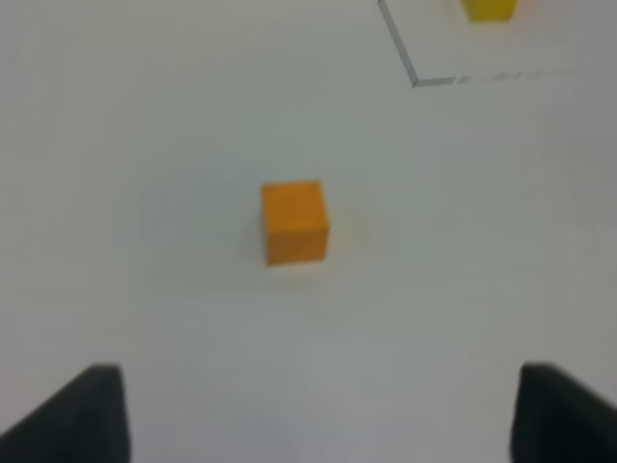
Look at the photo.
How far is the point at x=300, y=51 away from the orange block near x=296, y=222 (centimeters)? 23.1
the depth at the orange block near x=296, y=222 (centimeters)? 39.5
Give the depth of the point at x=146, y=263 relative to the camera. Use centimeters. 42.3
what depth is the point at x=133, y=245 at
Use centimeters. 43.1
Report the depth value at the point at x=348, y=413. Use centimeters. 36.7
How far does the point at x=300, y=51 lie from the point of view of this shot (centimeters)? 56.4
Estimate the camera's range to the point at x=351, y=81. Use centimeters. 54.2
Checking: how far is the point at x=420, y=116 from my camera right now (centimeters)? 52.0
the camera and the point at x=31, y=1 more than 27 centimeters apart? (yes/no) Yes
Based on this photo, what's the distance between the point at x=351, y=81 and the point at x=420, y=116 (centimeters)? 7.0
